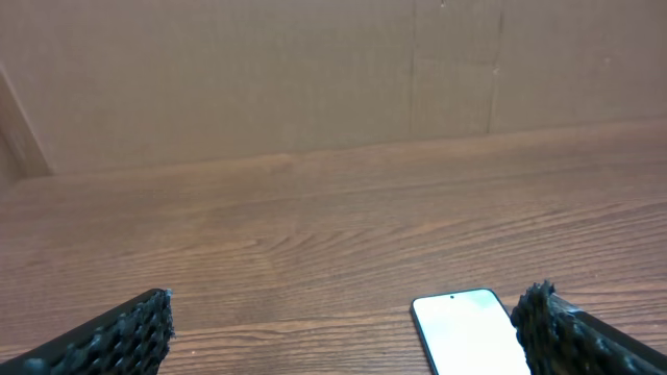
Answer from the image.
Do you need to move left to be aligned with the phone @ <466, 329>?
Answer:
No
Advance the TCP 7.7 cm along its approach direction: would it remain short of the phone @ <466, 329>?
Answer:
Yes
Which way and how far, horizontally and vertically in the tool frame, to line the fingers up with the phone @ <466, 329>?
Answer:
Right: 10.6 cm, down: 14.8 cm
